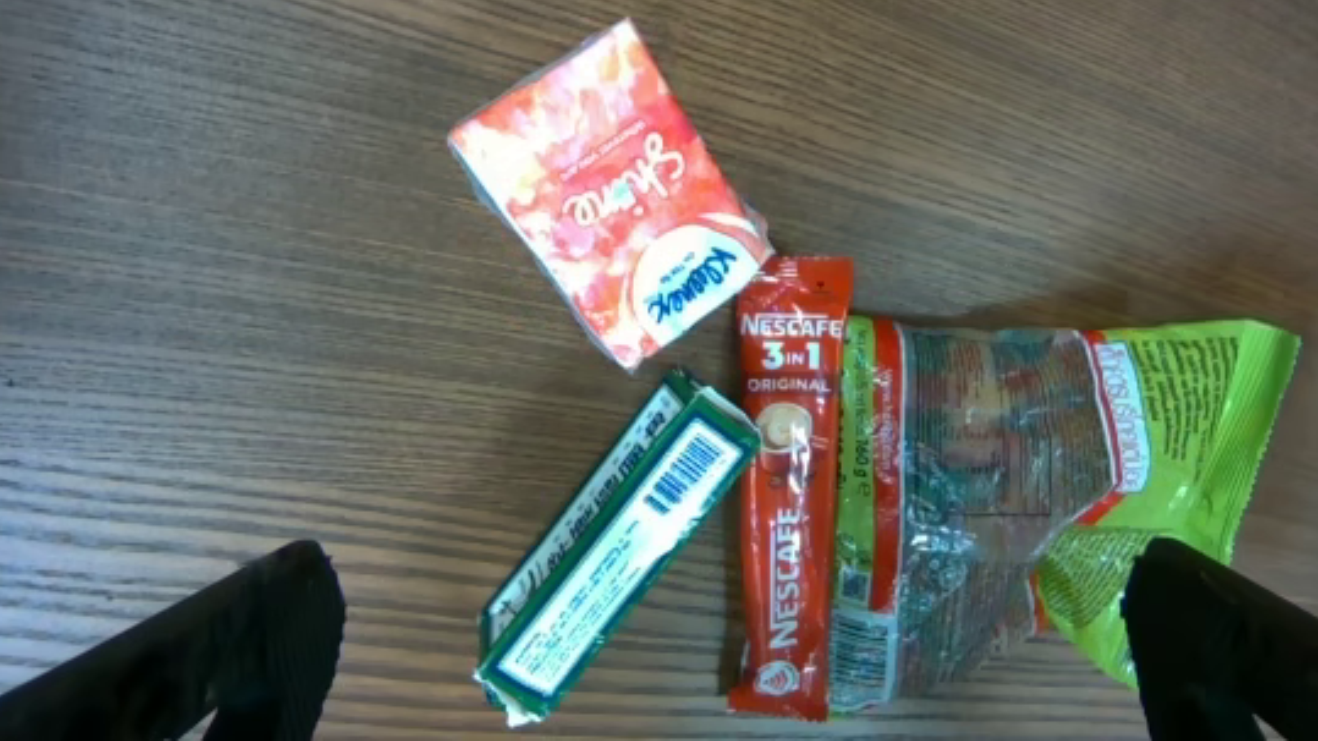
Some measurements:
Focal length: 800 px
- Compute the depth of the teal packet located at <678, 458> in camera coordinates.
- 210 millimetres
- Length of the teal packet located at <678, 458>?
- 100 millimetres
